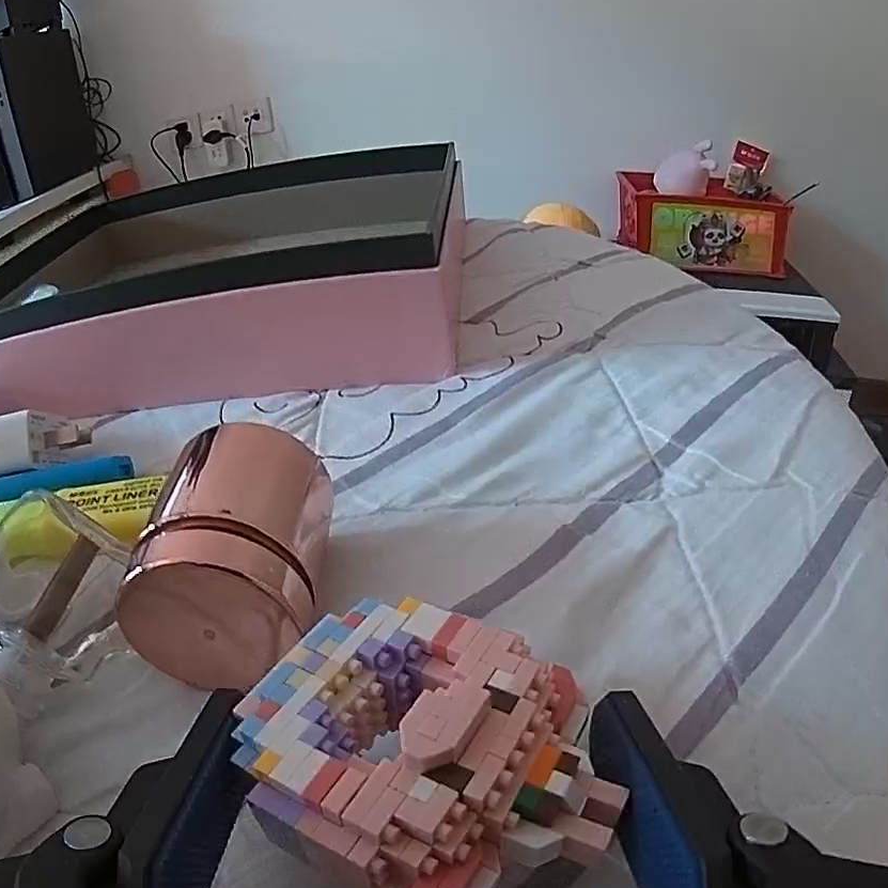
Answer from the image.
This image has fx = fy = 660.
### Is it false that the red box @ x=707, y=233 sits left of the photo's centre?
Yes

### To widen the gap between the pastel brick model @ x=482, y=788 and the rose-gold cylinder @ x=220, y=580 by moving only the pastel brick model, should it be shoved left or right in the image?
Right

